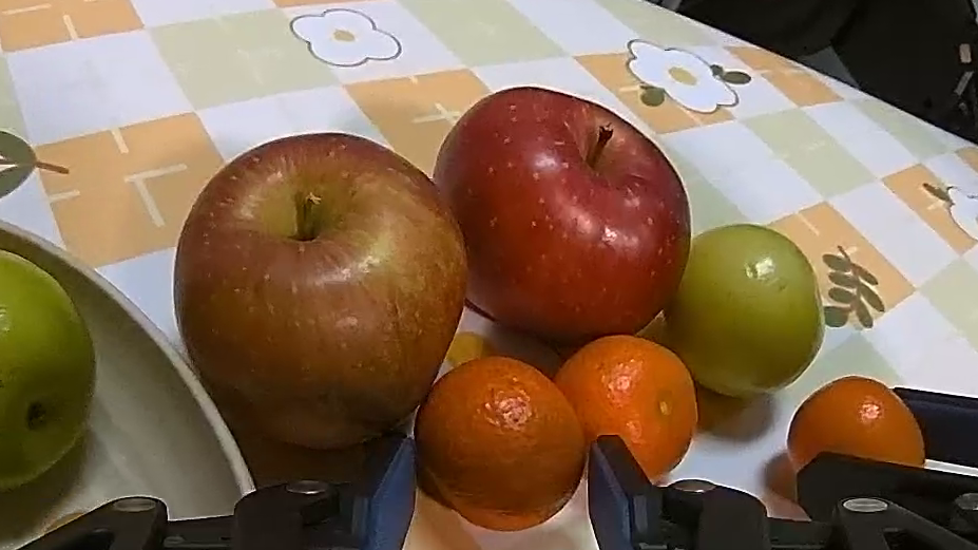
1. The red apple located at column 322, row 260 lands on which side, right or left, if the image is flipped side-to-side?
right
2. Assuming grippers parked at each side edge of the image and the closer one picks things up, will the left gripper pick up the red apple?
yes
